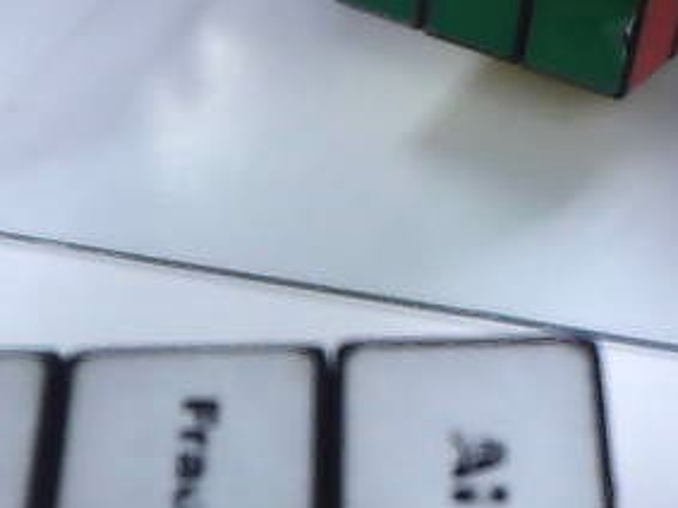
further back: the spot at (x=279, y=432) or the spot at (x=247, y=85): The spot at (x=247, y=85)
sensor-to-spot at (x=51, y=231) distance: 187 mm
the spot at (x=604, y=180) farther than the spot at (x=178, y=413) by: 99 mm
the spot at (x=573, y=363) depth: 78 mm
